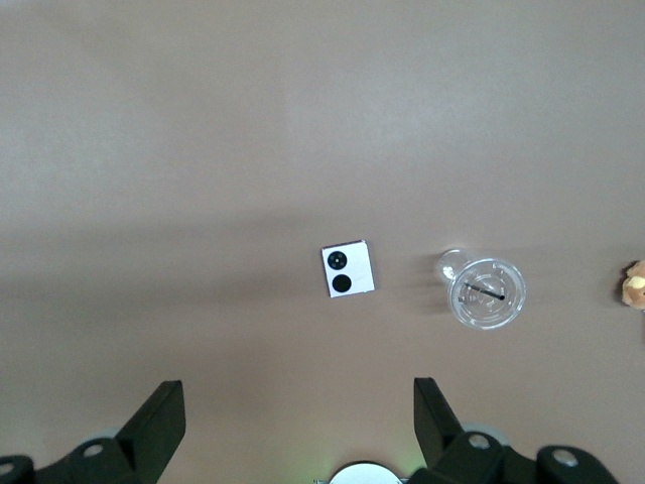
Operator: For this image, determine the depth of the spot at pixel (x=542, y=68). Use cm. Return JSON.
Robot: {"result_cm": 57.7}
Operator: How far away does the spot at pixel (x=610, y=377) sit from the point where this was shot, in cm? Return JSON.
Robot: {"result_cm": 67.7}
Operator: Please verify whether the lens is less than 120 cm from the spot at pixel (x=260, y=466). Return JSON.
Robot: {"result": true}
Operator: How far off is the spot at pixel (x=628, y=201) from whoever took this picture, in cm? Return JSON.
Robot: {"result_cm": 61.3}
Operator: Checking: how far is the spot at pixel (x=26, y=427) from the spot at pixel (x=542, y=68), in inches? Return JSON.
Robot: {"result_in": 42.9}
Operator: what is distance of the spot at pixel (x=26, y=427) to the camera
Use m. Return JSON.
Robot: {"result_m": 0.732}
